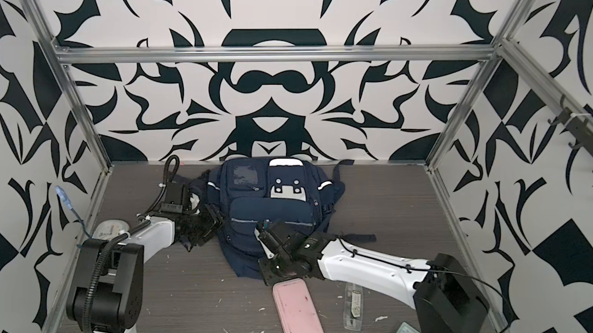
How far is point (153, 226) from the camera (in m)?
0.657
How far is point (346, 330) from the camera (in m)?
0.869
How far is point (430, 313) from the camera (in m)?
0.472
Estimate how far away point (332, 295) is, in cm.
92.2
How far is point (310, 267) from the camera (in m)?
0.642
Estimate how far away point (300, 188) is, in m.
1.109
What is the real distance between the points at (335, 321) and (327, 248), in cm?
34.0
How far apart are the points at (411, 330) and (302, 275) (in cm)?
40.2
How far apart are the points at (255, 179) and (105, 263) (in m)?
0.641
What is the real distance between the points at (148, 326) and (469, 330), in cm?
71.2
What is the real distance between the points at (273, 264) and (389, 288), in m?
0.296
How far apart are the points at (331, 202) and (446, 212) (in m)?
0.426
